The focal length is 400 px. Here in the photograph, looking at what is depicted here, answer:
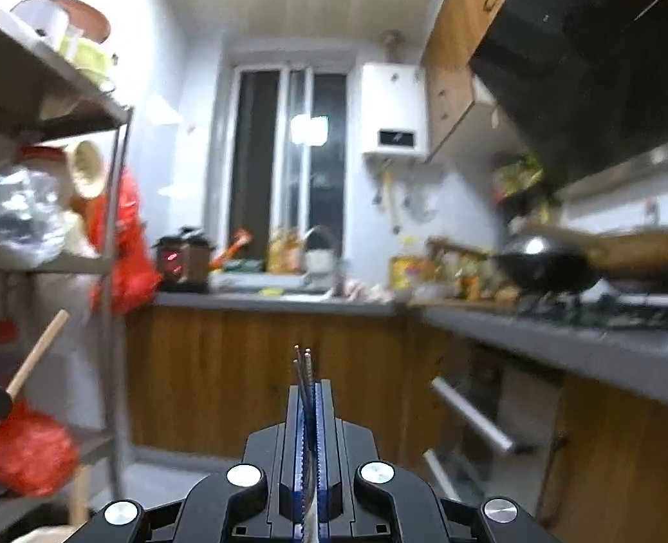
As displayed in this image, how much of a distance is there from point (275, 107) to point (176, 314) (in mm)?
1440

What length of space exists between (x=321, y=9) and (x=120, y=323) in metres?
1.996

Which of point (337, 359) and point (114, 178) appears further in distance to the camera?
point (337, 359)

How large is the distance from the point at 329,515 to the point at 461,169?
1.990 meters

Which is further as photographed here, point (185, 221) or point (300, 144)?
point (300, 144)

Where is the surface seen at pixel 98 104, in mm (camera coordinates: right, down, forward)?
(-510, -381, 707)

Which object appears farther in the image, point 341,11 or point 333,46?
point 333,46

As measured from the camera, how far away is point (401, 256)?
6.487 ft

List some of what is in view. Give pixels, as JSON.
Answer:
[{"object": "metal fork", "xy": [304, 370]}]

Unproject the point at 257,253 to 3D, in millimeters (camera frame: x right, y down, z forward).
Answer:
(-431, -104, 2226)

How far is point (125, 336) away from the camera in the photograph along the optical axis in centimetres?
151.8

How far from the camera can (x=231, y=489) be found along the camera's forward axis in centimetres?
6.9

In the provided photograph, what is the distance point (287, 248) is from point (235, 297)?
2.271 ft

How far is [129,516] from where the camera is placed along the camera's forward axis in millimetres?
58

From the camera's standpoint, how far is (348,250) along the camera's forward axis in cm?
211.4

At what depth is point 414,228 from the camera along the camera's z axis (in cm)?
208.5

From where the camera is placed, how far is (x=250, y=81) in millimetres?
2299

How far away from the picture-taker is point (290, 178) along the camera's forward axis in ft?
7.430
